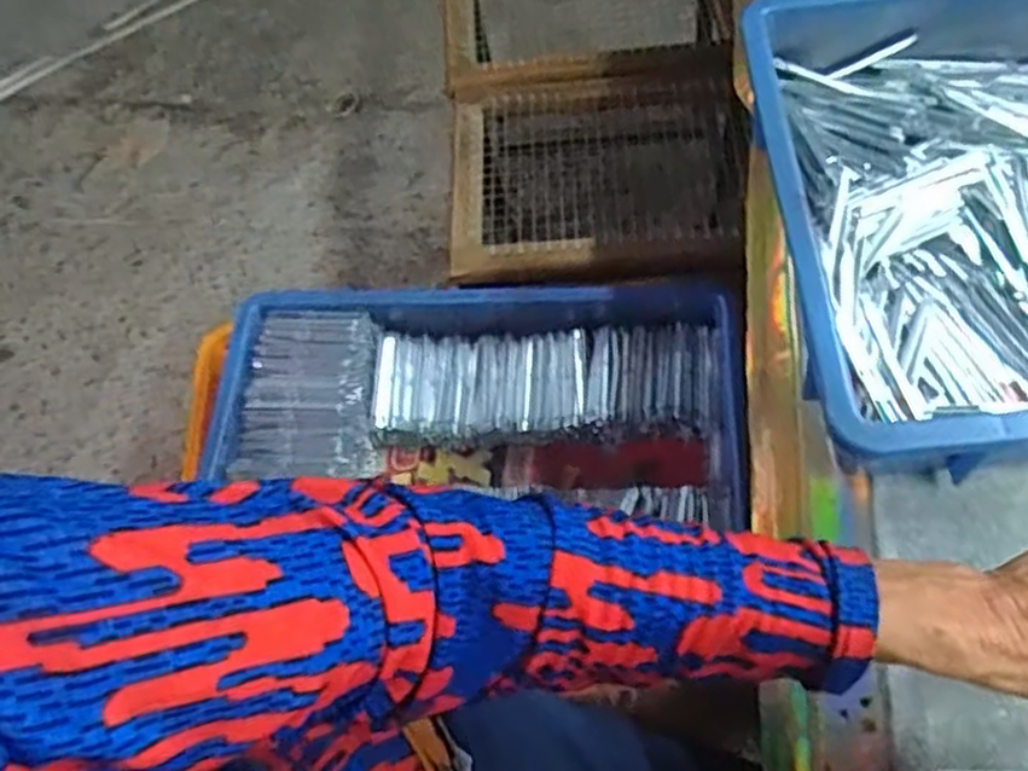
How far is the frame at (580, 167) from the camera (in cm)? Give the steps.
Endpoints: (450, 181), (743, 181)
True size ≈ 29.0 cm
Size in the image = 743 − 450 = 293 px
Focal length ≈ 850 px
Distance = focal length × true size ÷ size in the image = 850 × 29.0 ÷ 293 = 84.1 cm
